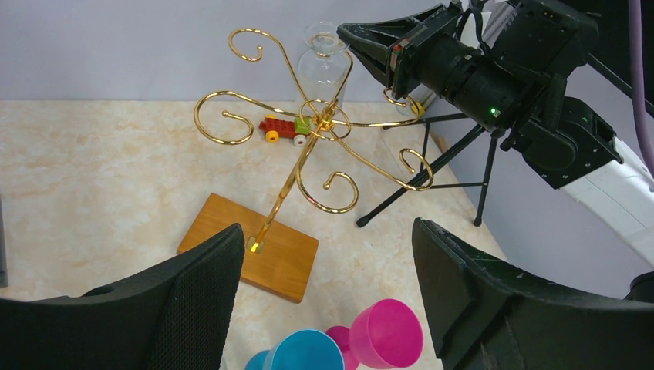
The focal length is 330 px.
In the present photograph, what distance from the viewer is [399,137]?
36.52 inches

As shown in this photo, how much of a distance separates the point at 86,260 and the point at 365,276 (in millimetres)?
453

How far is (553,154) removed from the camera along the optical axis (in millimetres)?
302

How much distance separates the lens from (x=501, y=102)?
312 millimetres

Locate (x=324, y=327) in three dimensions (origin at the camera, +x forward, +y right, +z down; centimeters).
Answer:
(55.9, -1.4, 23.9)

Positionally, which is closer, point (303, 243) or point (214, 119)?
point (303, 243)

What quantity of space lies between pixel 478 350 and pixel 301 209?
59.0 centimetres

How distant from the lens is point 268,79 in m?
0.737

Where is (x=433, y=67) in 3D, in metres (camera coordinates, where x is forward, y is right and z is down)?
(0.344, 0.104, -0.122)

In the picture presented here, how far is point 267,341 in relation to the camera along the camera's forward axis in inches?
20.08

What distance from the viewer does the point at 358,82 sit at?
34.34 inches

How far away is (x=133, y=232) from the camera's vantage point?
1.687ft

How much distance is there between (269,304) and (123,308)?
51.4 cm

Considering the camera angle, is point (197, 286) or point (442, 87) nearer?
point (197, 286)

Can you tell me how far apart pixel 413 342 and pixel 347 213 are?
12.52 inches

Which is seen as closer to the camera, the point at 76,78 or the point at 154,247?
the point at 154,247

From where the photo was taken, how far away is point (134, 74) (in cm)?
59.8

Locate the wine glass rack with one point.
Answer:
(290, 185)
